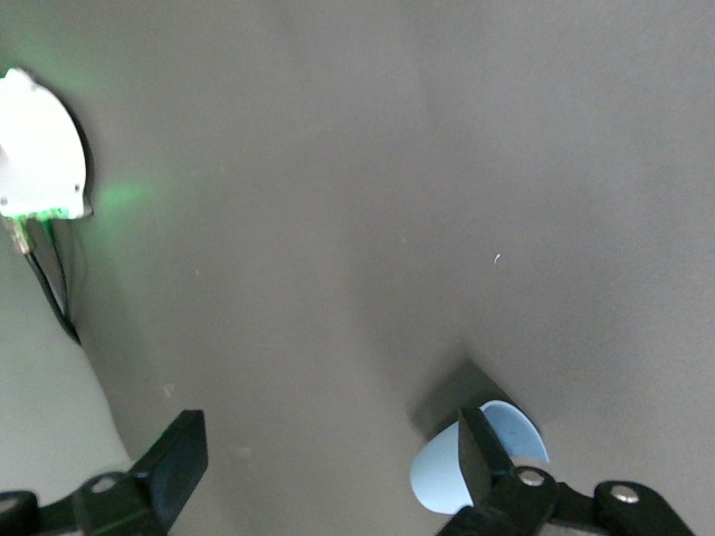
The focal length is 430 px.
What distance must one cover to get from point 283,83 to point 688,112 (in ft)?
0.96

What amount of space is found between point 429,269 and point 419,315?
45mm

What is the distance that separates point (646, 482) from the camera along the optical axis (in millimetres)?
331

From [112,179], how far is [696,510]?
0.66 m

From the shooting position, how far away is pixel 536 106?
0.28 m

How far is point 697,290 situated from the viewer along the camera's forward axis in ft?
0.90

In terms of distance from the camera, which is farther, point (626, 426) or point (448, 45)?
point (626, 426)

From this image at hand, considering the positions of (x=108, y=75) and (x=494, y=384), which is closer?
(x=494, y=384)

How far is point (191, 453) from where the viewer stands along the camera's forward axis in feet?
0.45

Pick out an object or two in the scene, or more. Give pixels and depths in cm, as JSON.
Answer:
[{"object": "cup", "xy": [437, 471], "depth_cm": 35.4}]

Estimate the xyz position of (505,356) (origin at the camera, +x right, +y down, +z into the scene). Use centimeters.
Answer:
(11.8, 6.9, 35.3)

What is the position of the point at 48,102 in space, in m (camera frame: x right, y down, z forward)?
(-0.381, -0.209, 0.524)

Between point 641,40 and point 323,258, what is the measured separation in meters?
0.28

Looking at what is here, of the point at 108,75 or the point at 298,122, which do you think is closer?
the point at 298,122

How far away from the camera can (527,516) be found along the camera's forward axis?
91mm

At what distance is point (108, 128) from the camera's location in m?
0.50

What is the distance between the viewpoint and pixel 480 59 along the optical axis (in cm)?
29.0

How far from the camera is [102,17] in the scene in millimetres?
447
